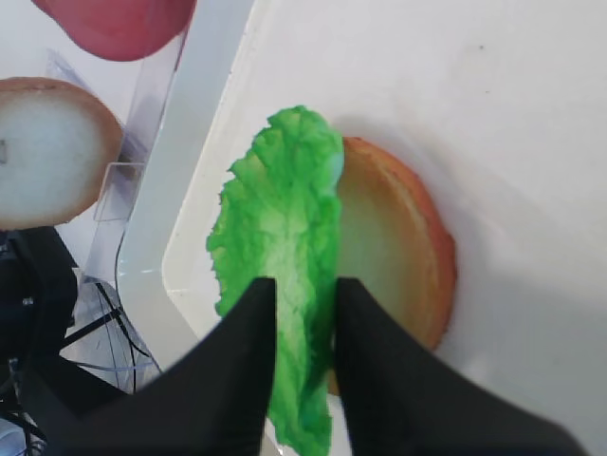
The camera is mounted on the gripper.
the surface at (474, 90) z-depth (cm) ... 15
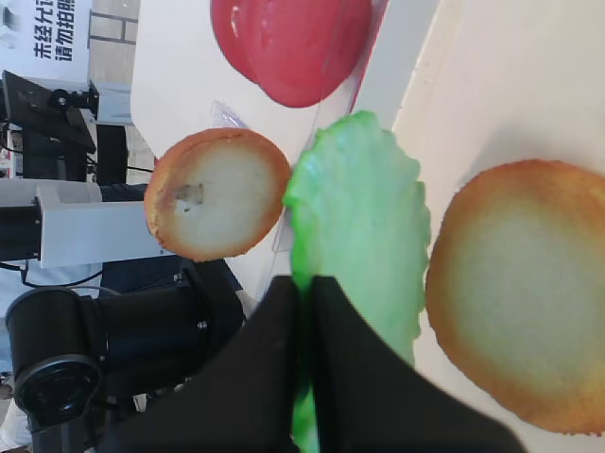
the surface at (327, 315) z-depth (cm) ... 9
